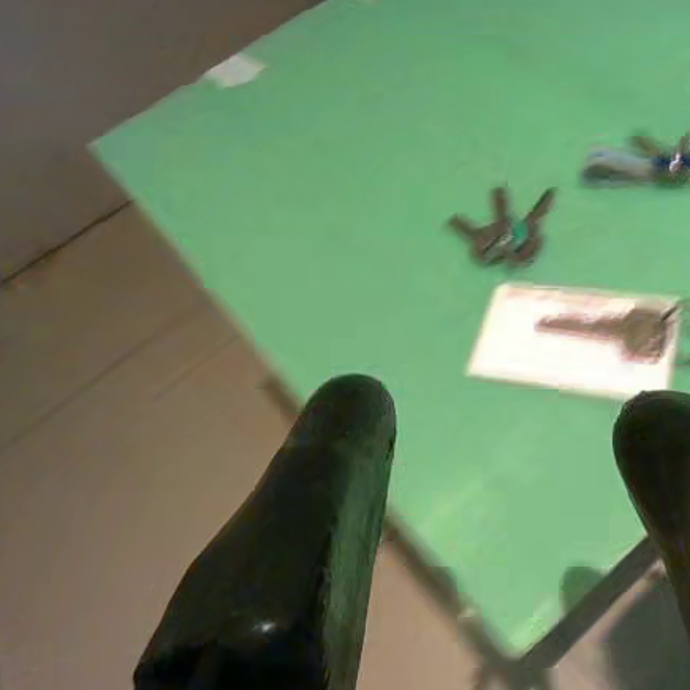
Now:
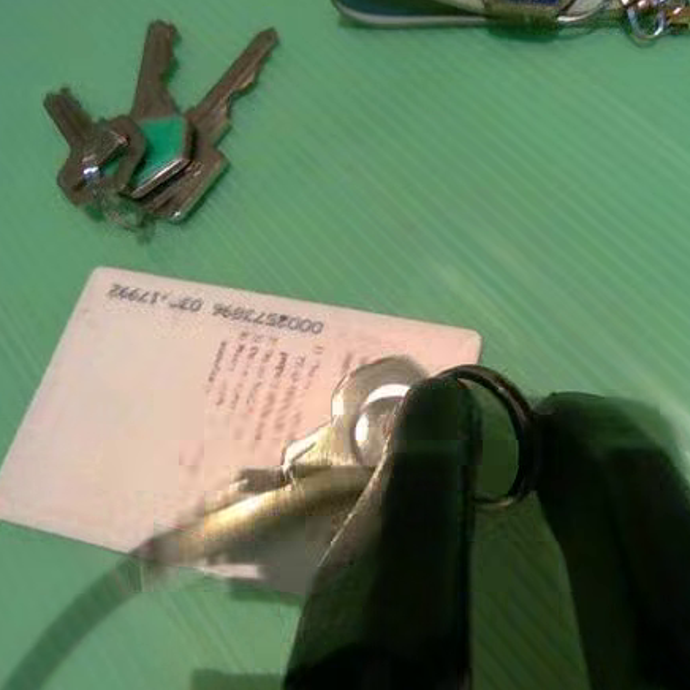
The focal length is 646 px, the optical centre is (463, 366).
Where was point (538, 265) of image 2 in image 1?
out of view
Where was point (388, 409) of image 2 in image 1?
[645, 321]
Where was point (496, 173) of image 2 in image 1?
[670, 238]
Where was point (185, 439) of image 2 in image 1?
[559, 338]
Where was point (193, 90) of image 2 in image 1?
[521, 213]
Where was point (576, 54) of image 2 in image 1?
out of view
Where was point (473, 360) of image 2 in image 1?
[676, 304]
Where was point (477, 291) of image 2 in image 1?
[671, 281]
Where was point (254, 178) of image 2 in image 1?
[559, 246]
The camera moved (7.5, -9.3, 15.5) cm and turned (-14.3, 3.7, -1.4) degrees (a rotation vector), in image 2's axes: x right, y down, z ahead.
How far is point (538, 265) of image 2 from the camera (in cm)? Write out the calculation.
Match in image 1: out of view, so can't triangulate
Depth by eye ≈ 12.2 cm
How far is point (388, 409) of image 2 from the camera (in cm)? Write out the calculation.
Match in image 1: (645, 321)
Lens distortion: small
Corrected for the turn = (645, 321) rotated by (14.3, -3.7, 1.4) degrees = (611, 159)
Parallax in y = 159 - 409 = -250 px
Pixels from centre = 159 - 366 = -207 px
Depth = (focal length × move down - pixels from centre × move ahead) / parallax = (646 × (-9.3) - (-207) × 15.5) / (-250) = (-6007.8 - (-3208.5)) / (-250) = -2799.3 / (-250) = 11.2 cm
